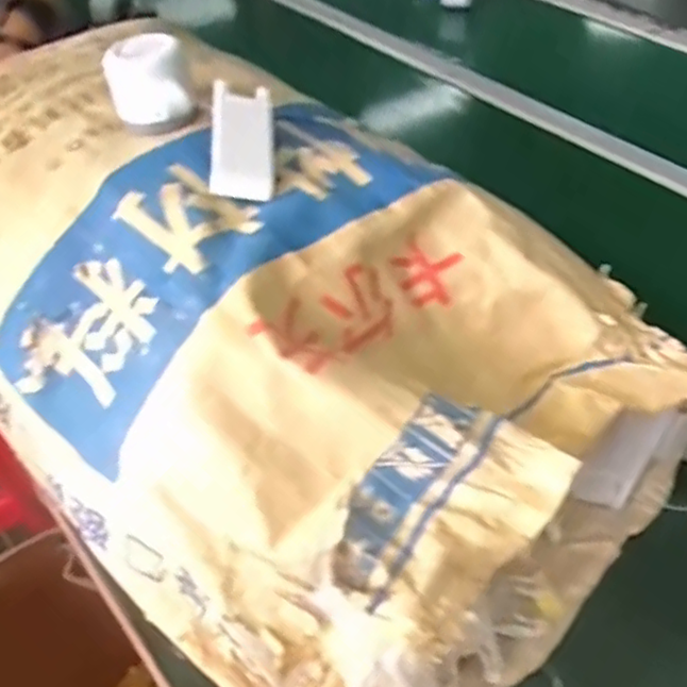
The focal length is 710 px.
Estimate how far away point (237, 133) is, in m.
0.461
